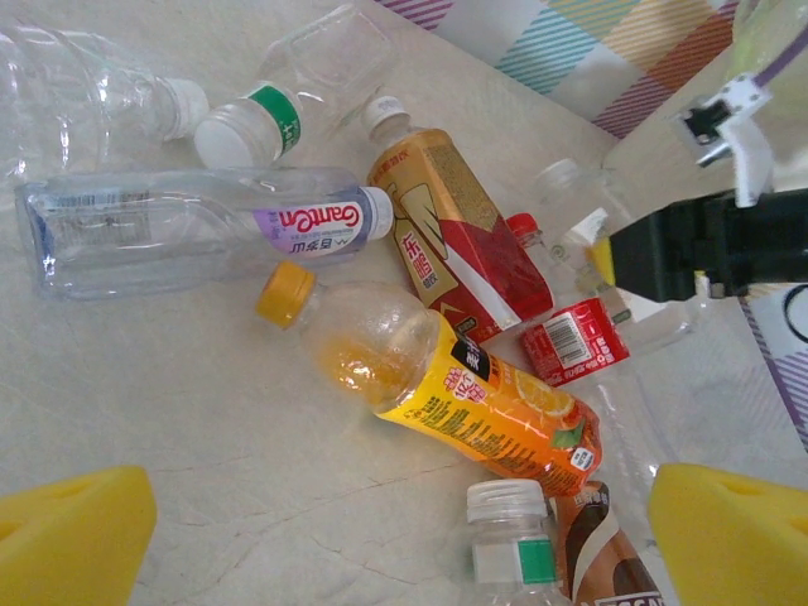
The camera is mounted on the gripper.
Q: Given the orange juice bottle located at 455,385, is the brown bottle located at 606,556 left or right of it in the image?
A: right
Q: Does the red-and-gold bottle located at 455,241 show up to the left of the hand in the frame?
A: no
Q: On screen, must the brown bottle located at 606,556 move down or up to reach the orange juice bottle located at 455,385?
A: up
